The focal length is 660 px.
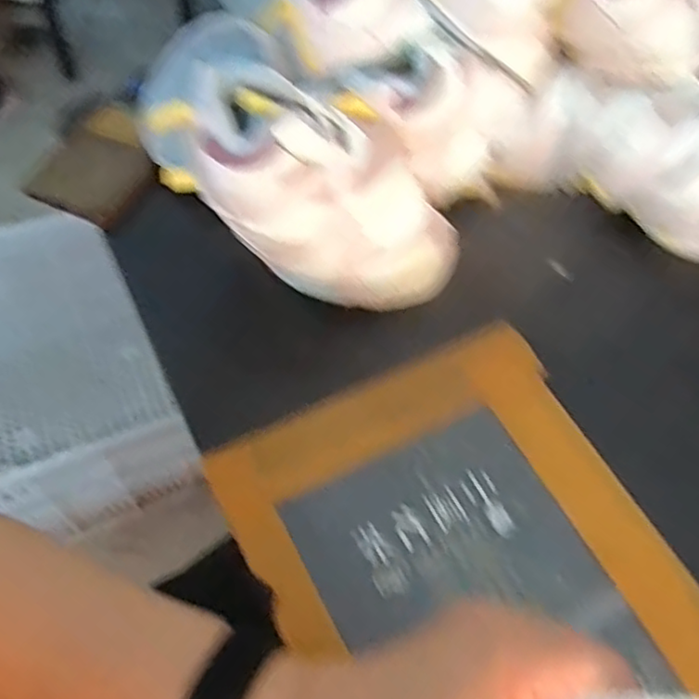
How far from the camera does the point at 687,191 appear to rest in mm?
448

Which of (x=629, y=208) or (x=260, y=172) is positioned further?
(x=629, y=208)

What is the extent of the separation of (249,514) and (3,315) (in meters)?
0.947

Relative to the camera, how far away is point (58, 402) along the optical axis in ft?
3.901

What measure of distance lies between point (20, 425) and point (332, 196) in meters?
1.023

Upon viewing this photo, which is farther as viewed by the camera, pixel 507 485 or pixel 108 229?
pixel 108 229

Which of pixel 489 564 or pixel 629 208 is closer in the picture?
pixel 489 564

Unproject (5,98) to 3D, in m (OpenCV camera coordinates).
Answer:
(-0.835, -0.608, 1.546)

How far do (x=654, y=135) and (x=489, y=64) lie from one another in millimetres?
123

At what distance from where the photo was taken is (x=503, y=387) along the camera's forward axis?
407mm

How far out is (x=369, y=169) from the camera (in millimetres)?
375

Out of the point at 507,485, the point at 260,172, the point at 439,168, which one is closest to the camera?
the point at 260,172

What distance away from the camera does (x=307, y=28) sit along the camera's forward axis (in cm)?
41.1

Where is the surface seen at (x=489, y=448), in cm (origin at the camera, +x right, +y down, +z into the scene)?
(8.3, 5.8, 39.5)

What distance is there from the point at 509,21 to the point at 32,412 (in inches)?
42.19

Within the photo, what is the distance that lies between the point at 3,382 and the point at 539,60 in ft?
3.484

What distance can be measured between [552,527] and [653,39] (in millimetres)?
324

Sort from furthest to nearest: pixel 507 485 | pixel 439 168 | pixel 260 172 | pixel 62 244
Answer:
1. pixel 62 244
2. pixel 439 168
3. pixel 507 485
4. pixel 260 172

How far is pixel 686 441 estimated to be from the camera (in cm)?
57.5

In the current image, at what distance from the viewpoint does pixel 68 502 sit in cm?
91.9

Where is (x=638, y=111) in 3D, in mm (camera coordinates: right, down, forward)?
(192, -159, 436)

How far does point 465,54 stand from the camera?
0.414 metres

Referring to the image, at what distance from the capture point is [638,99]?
43.7cm
